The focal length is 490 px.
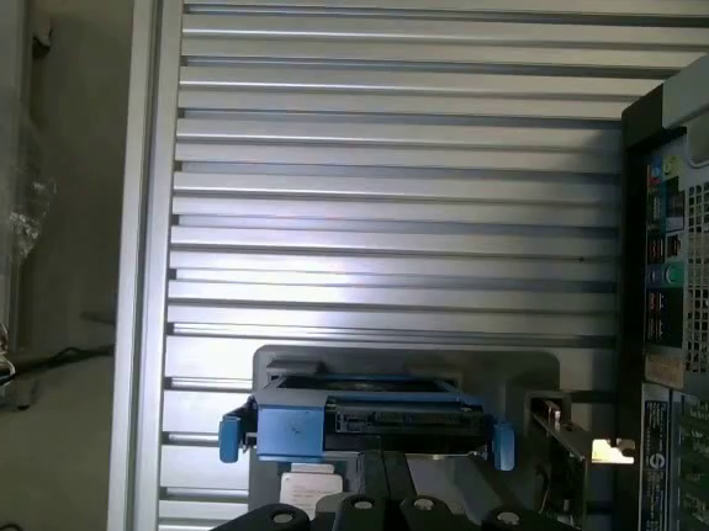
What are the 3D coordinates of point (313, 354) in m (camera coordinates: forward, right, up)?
(0.342, -0.029, -0.063)

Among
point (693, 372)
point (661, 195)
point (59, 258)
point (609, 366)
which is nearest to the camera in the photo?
point (693, 372)

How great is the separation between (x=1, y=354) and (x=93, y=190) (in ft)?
2.89

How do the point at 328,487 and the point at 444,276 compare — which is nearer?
the point at 328,487

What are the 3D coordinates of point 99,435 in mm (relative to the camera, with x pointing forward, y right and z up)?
(1145, -619, -413)

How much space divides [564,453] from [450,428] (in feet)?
0.41

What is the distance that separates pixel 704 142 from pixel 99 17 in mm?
1403

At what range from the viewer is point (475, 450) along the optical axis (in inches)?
7.52

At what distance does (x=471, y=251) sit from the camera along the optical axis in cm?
34.9

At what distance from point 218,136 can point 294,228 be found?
3.53 inches

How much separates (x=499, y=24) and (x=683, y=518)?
1.178ft

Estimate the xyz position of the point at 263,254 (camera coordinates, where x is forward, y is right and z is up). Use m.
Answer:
(0.351, -0.066, 0.008)

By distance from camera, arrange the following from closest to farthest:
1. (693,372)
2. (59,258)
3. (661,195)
(693,372)
(661,195)
(59,258)

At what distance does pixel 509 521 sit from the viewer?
100 mm

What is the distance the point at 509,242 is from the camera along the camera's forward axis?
0.35m

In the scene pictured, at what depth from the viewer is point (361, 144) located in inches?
14.01

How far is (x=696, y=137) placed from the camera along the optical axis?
28.7 centimetres

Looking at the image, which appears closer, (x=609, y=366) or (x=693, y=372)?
(x=693, y=372)

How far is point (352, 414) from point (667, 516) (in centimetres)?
26.6

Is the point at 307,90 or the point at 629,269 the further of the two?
the point at 307,90

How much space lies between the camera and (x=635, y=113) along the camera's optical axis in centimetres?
32.9

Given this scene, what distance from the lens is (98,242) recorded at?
3.875 feet

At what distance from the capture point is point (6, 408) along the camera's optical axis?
110.4 cm
